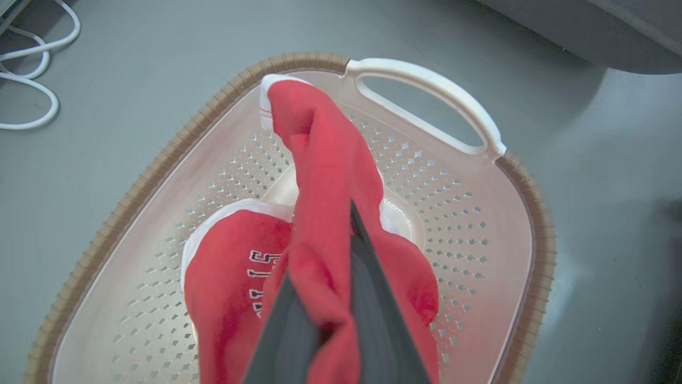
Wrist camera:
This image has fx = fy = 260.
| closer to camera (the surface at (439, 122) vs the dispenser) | no dispenser visible |
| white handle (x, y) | (421, 76) |
